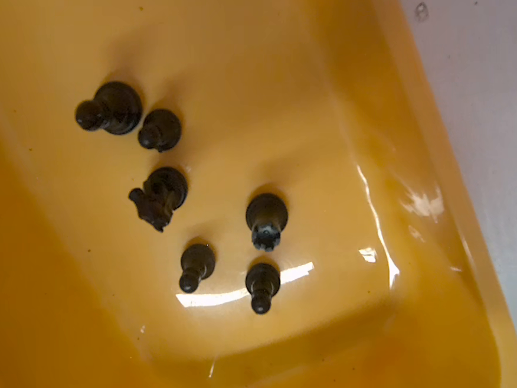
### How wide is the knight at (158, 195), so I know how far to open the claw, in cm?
About 1.7 centimeters.

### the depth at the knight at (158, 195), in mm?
Maybe 154 millimeters.

